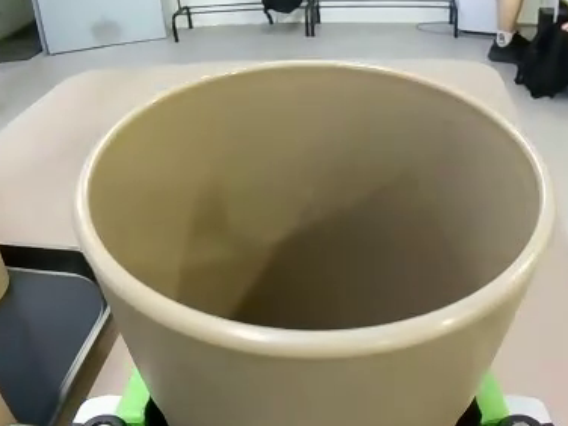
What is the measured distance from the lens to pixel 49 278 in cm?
36.3

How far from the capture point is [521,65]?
2.66 m

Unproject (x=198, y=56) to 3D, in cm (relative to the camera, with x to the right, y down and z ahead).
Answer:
(-55.9, -101.2, 343.8)

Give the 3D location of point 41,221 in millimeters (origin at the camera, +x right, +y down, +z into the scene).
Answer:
(-204, 8, 431)

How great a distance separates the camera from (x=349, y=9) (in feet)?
12.29

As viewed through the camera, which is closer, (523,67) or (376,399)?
(376,399)

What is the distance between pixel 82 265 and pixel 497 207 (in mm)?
323

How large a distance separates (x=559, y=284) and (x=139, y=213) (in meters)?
0.29

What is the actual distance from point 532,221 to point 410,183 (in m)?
0.04

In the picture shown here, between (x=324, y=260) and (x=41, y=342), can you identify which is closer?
(x=324, y=260)

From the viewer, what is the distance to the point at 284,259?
14.1cm

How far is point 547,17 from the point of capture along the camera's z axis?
2.68m

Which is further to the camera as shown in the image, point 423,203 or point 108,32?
point 108,32

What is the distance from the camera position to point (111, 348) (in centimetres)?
30.7

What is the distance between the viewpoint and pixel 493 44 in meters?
3.09

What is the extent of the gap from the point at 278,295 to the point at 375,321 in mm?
27

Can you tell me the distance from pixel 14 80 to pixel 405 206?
410.8 centimetres

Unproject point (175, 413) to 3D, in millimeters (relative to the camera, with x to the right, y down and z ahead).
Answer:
(-18, 33, 87)

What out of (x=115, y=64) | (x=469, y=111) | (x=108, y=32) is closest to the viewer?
(x=469, y=111)

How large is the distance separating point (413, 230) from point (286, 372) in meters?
0.07

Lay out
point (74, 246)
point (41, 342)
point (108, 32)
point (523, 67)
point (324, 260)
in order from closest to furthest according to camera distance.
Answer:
point (324, 260) < point (41, 342) < point (74, 246) < point (523, 67) < point (108, 32)

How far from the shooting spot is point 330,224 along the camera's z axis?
0.13 m

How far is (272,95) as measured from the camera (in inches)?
4.64
